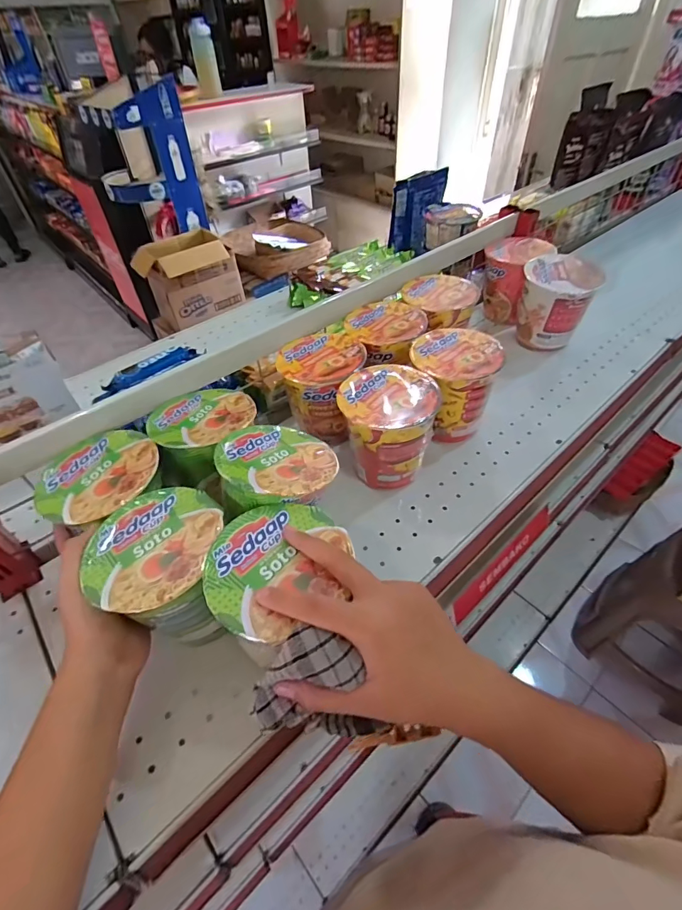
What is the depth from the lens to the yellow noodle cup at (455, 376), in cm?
51.0
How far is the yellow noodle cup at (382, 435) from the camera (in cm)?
47.1
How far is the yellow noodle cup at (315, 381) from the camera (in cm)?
52.4
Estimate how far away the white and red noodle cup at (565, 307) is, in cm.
62.0
